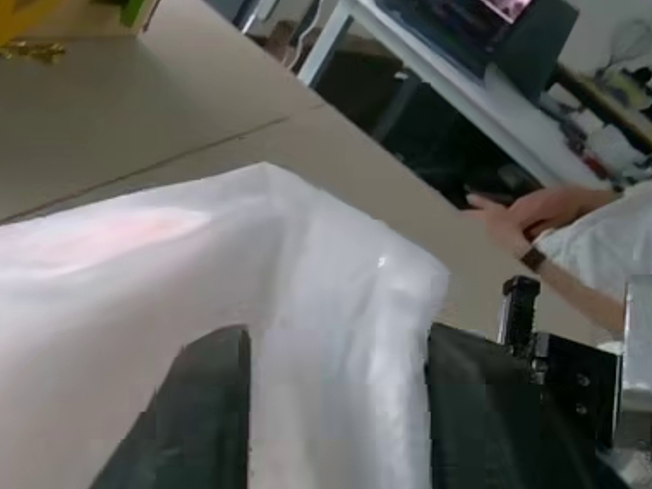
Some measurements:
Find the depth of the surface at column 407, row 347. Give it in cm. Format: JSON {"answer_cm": 8.9}
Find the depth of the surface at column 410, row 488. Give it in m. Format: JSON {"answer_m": 0.078}
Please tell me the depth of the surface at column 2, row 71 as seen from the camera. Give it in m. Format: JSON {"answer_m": 0.373}
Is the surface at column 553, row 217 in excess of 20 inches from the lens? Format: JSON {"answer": true}
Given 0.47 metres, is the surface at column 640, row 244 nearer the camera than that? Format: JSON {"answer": false}
